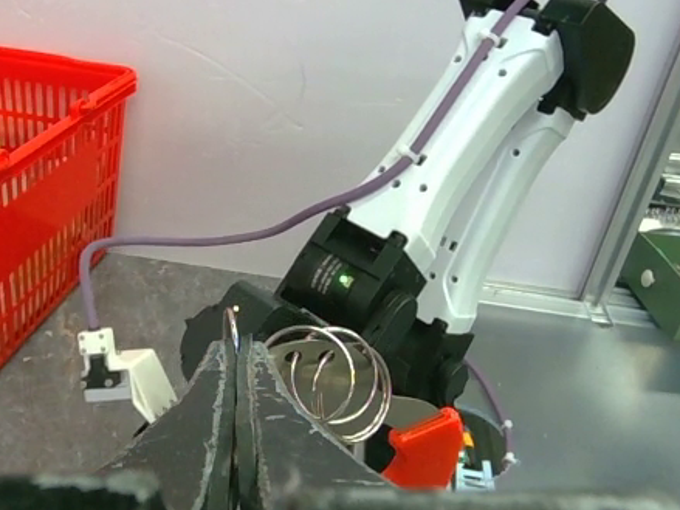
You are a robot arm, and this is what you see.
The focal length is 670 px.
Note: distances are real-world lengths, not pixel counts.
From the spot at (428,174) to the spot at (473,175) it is 3.5 cm.
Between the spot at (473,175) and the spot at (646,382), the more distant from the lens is the spot at (646,382).
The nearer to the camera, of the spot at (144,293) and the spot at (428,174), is the spot at (428,174).
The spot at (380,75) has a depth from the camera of 79.4 cm.
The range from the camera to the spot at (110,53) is 79.6 cm.
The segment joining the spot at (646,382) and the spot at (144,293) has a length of 59.1 cm.
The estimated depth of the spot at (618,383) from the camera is 78.9 cm.
